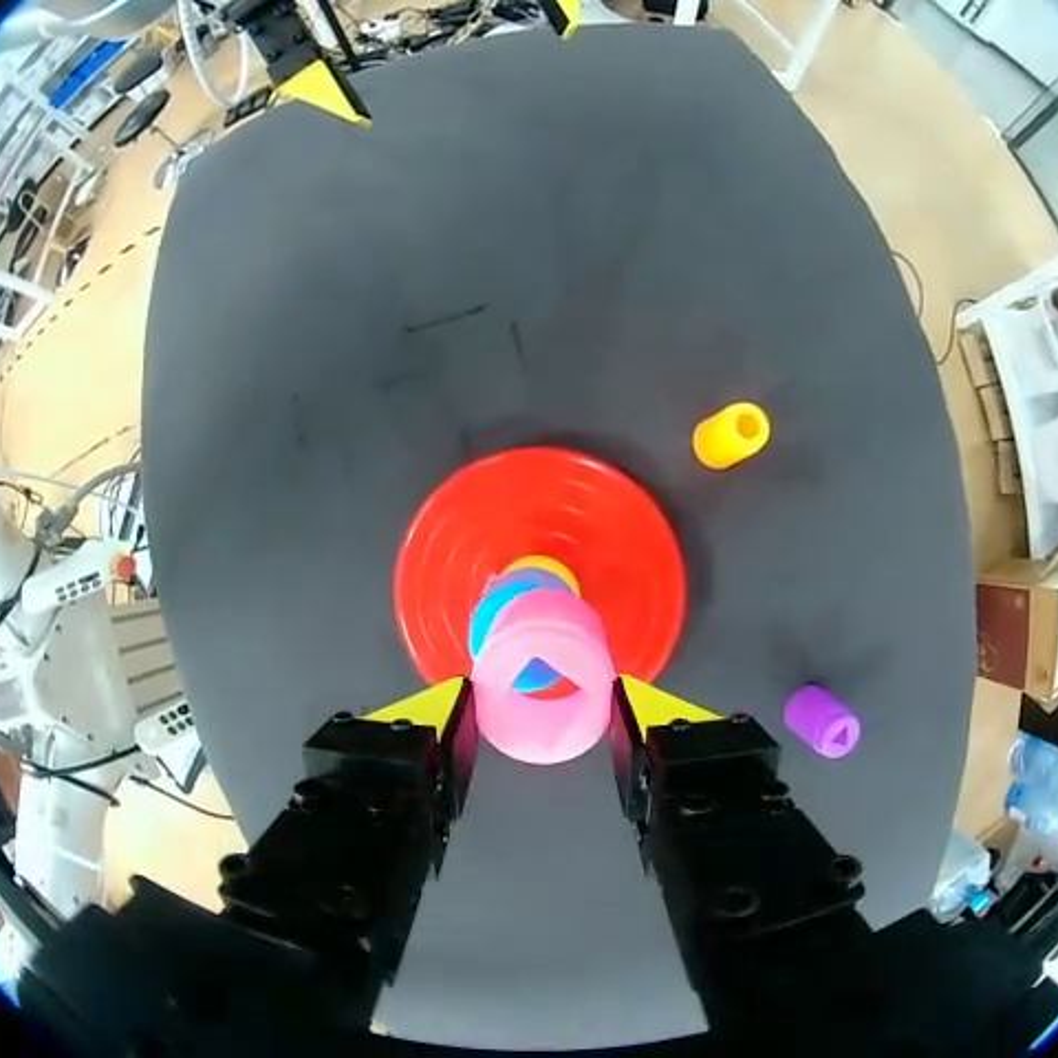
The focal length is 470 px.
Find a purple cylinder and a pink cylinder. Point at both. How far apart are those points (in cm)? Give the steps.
Purple cylinder: pixel (827, 726), depth ~ 22.9 cm
Pink cylinder: pixel (543, 627), depth ~ 10.9 cm
Difference in the image plane ~ 19.7 cm
Depth difference = 22.9 - 10.9 = 12.0 cm
Total distance = sqrt(difference in the image plane**2 + depth difference**2) = sqrt(19.7**2 + 12.0**2) = 23.1 cm
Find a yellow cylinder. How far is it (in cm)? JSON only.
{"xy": [728, 435], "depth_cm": 23.2}
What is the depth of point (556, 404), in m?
0.278
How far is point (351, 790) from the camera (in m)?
0.069
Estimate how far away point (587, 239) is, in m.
0.277
